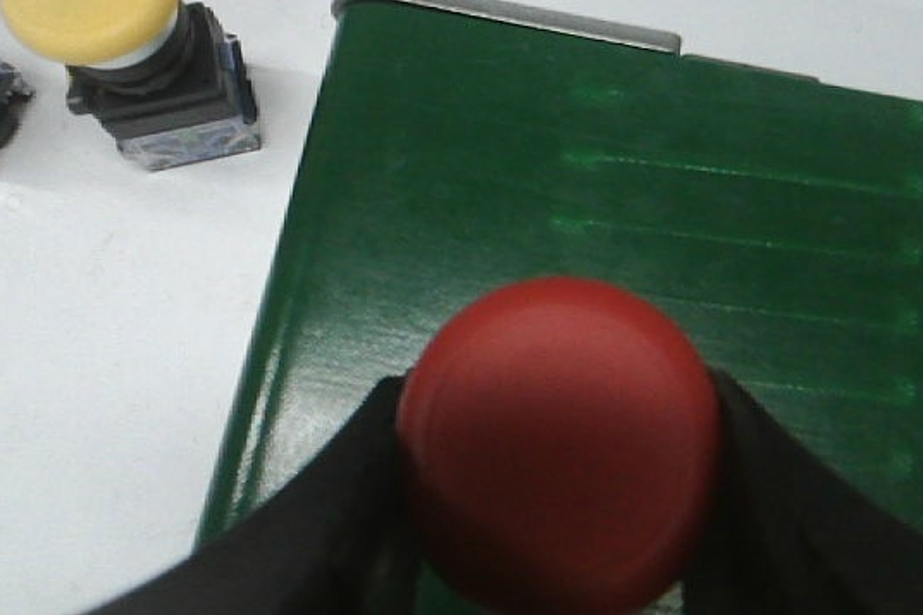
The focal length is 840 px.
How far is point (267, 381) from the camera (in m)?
0.168
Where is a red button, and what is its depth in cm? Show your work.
Pixel: (558, 417)
Endpoints: (408, 480), (717, 427)
Apparent size = √((717 − 408)² + (480 − 427)²) = 314 px
True size ≈ 3.9 cm
Depth = focal length × true size / apparent size = 840 × 3.9 / 314 = 10.4 cm
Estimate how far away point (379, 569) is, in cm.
9.2
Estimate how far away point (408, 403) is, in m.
0.106
